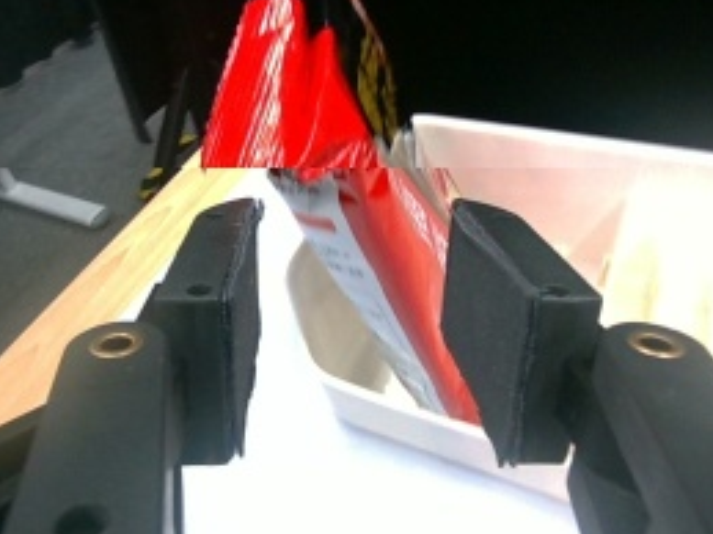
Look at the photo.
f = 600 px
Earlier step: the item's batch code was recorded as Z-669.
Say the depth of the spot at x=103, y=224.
59.4 in or so.
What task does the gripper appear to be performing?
The gripper appears to be picking up or placing a packaged item at a container.
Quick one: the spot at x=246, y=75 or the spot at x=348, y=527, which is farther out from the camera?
The spot at x=348, y=527, it's more distant.
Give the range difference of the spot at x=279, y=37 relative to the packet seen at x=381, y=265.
Approximately -1.6 in.
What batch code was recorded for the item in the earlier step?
The batch code recorded in the earlier step was Z-669.
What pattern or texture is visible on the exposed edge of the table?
A light wood grain
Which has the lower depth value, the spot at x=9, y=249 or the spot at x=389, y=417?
The spot at x=389, y=417 is nearer the lens.
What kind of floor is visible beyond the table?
The floor beyond the table is dark grey and appears to be carpeted.
